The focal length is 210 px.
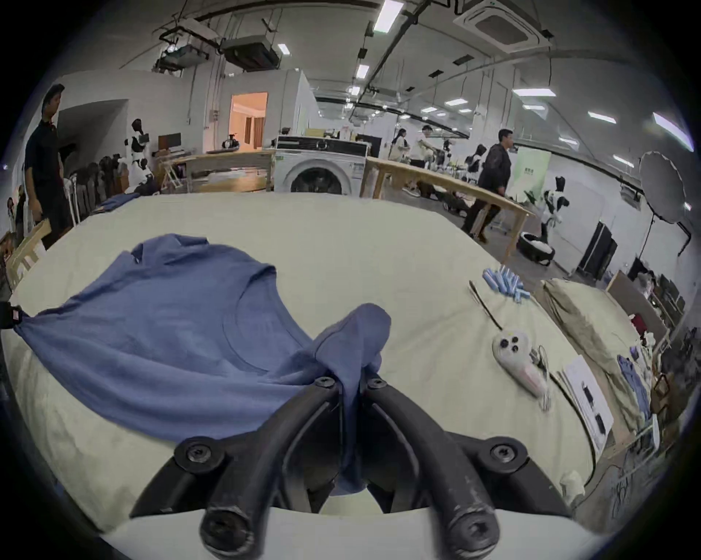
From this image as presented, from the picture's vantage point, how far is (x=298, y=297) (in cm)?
31.3

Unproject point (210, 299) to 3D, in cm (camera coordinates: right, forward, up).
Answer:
(-20.1, 25.6, -2.7)

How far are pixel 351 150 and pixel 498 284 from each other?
1140 mm

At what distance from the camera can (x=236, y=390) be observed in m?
0.14

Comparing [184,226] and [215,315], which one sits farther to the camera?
[184,226]

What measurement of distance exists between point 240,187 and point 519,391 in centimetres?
190.0

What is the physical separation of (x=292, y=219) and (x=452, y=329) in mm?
507

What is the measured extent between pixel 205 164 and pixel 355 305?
1591 mm

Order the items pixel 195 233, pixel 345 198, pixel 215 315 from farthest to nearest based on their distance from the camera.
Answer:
1. pixel 345 198
2. pixel 195 233
3. pixel 215 315

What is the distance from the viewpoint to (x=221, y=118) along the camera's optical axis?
3953mm

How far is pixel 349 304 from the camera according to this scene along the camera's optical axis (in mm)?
318

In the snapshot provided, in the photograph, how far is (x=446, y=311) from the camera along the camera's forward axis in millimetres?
340

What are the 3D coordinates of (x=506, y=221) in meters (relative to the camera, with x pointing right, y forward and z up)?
(3.357, 3.526, 1.263)

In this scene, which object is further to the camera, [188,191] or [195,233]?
[188,191]

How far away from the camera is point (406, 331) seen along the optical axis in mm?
287

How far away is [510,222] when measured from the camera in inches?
138.19

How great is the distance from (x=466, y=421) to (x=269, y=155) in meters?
1.56

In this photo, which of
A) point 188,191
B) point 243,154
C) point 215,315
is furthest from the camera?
point 188,191

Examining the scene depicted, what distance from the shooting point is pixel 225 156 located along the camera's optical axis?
1095 mm

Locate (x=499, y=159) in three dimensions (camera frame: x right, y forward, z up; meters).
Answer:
(1.875, 1.878, 1.516)

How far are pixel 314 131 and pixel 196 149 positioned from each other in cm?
393.8

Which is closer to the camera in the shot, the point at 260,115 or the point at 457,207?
the point at 457,207

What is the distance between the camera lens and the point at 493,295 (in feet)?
1.37
